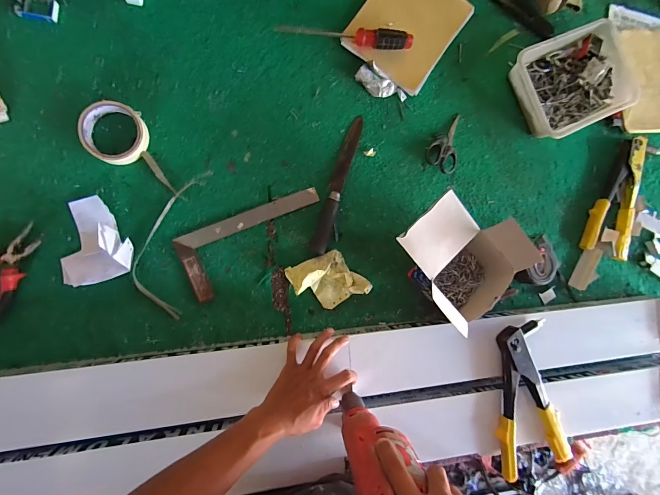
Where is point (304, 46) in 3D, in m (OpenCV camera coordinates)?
(-0.044, -0.350, 0.566)

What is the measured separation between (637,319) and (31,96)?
1.096 metres

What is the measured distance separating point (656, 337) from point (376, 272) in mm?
570

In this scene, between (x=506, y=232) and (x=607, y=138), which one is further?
(x=607, y=138)

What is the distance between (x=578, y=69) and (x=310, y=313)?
2.236 feet

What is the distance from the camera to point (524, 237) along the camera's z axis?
482 millimetres

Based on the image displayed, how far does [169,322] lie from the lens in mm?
520

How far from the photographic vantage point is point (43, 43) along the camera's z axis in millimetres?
494

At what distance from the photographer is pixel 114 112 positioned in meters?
0.512

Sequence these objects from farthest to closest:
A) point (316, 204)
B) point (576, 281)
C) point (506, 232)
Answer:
point (576, 281)
point (316, 204)
point (506, 232)

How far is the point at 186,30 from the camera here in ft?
1.743

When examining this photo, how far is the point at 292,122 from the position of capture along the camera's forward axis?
0.557 m

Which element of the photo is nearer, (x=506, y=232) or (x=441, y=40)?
(x=506, y=232)

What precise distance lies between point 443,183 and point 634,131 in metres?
0.430

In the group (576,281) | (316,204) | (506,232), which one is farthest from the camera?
(576,281)

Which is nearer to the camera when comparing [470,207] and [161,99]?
[161,99]

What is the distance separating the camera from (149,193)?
519 mm

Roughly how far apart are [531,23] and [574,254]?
45.8 centimetres

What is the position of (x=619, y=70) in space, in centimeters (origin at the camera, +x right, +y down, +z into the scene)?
(56.5, -34.7, 63.4)

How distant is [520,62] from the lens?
58.0 cm

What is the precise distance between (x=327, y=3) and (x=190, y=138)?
0.338 m

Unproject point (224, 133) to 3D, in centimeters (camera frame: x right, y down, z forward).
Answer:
(-17.6, -18.9, 54.0)

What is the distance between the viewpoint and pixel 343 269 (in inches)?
22.09
